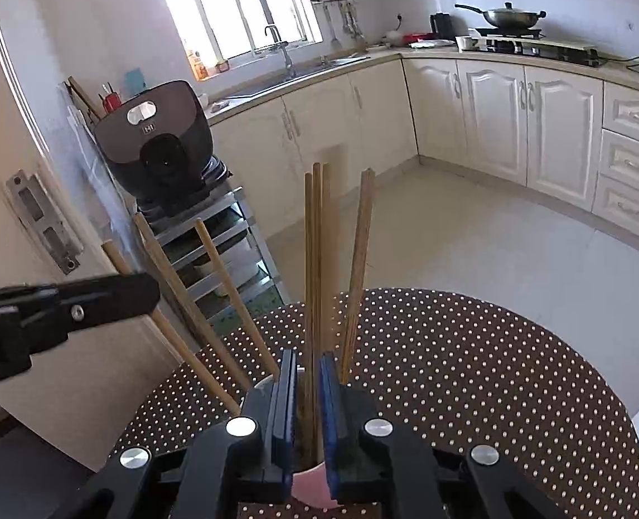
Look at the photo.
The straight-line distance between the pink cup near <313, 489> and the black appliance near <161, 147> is 748 mm.
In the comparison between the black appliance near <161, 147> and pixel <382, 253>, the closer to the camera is the black appliance near <161, 147>.
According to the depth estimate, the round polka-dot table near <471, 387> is 276 mm from the camera.
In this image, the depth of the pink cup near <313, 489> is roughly 187 mm.
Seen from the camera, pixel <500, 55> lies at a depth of 1251 mm.
